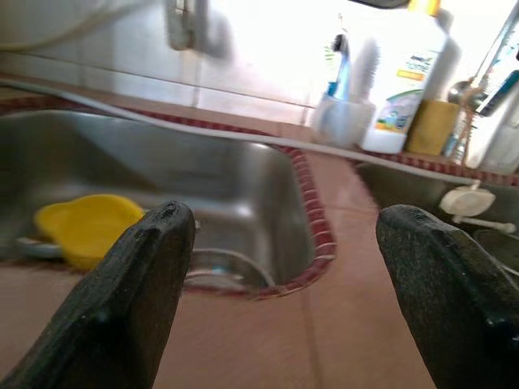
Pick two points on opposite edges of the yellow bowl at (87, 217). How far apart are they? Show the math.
Physical size ~ 9.1 cm
Opposite edges: (60, 245), (110, 195)
Size in pixels = sqrt((110 - 60)**2 + (245 - 195)**2) = 71 px
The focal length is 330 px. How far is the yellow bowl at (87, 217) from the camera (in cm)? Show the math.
Depth = focal length * physical size / size in pixels = 330 * 9.1 / 71 = 42.3 cm
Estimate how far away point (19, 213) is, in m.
0.449
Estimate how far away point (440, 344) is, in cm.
7.1
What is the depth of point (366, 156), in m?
0.481
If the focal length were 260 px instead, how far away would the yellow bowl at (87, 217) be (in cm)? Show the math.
Depth = focal length * physical size / size in pixels = 260 * 9.1 / 71 = 33.3 cm
